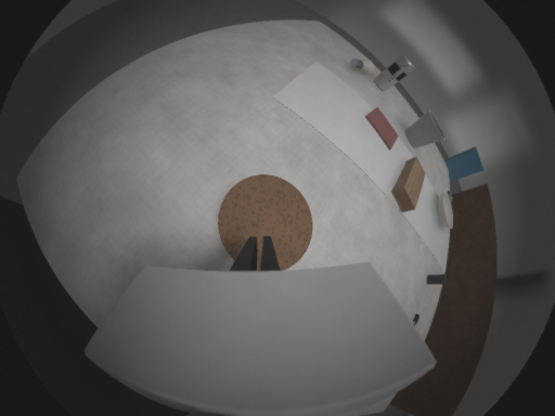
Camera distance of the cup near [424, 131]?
around 32.7 centimeters
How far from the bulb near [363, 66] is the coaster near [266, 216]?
around 47.5 centimeters
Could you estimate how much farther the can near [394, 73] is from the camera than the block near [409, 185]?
around 6.5 centimeters
